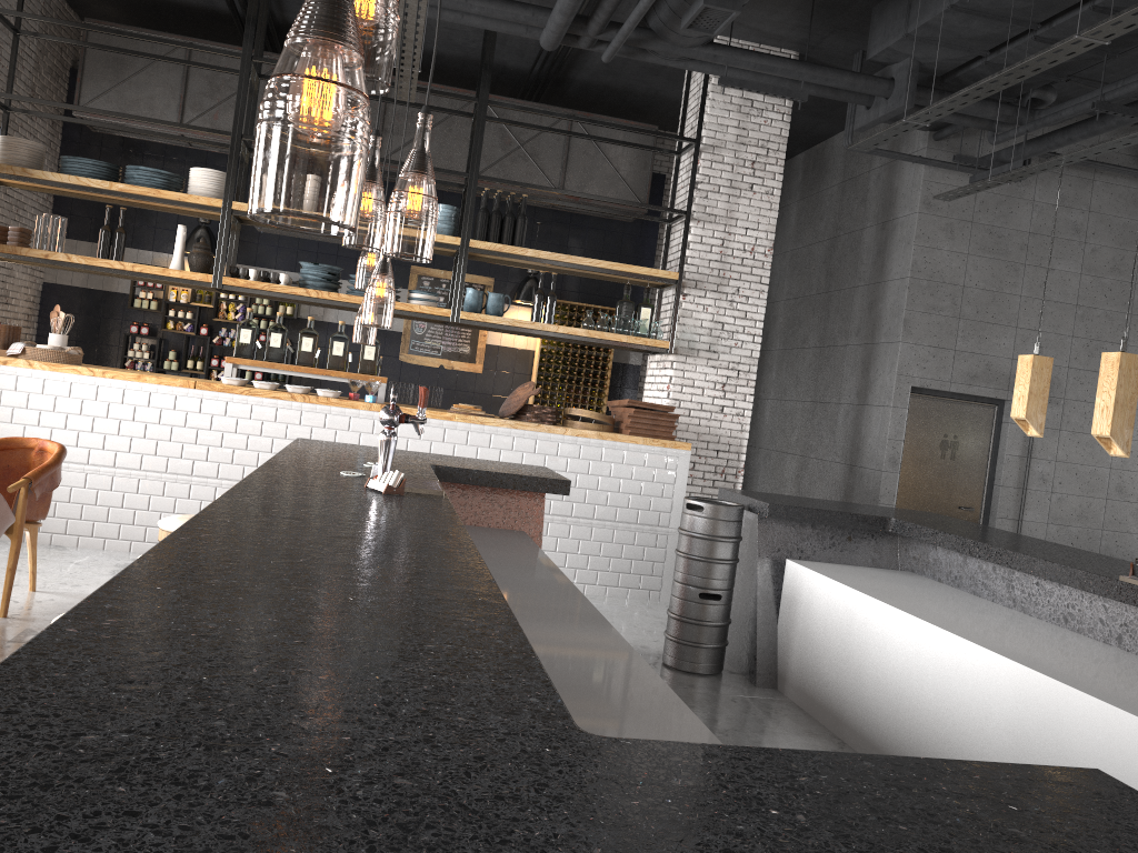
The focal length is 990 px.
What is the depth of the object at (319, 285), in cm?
823.0
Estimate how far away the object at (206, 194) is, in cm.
804.3
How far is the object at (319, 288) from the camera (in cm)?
822.7
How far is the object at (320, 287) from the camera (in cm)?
822.6
